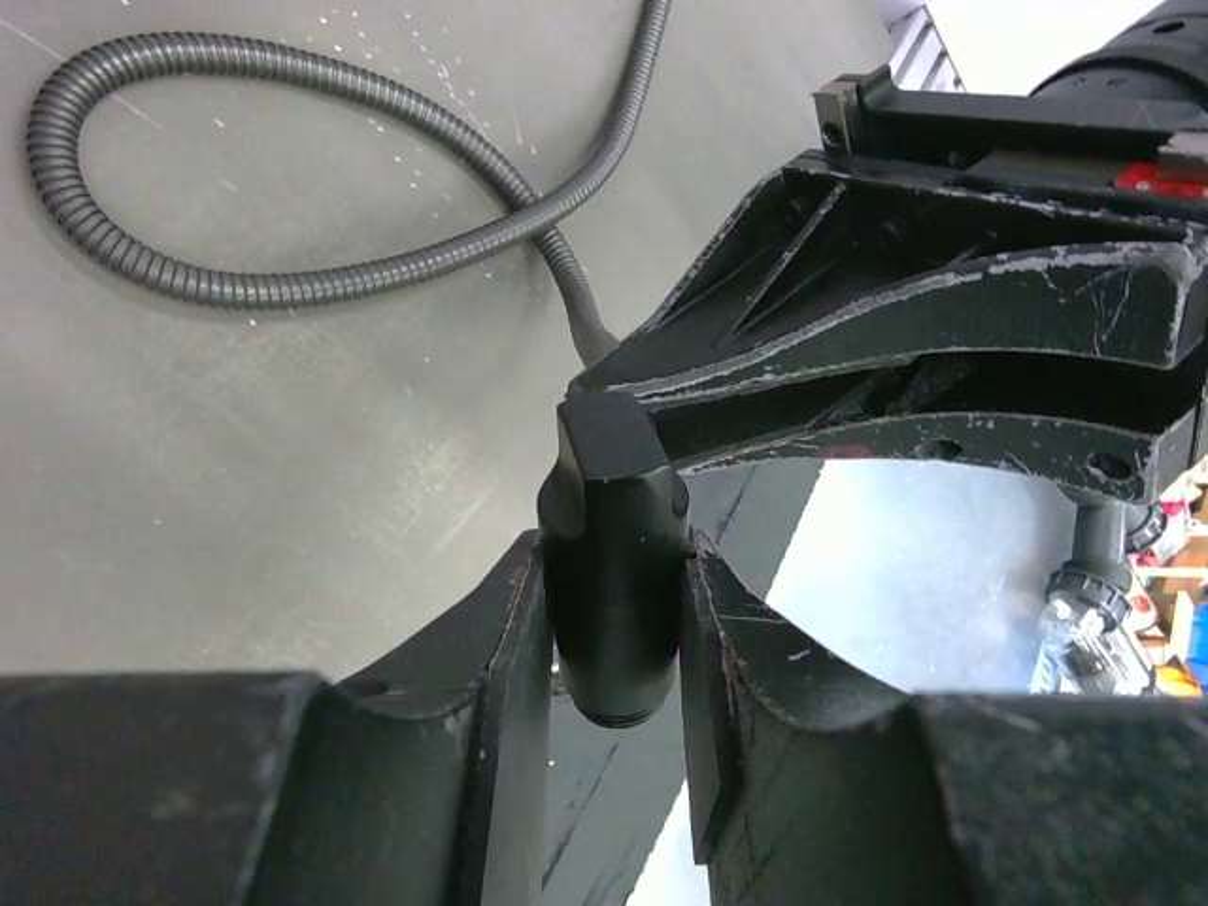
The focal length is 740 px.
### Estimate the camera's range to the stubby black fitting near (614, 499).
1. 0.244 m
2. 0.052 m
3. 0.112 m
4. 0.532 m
3.

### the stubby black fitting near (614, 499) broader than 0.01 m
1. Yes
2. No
1.

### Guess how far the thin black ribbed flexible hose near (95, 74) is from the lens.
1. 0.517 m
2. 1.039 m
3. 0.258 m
3.

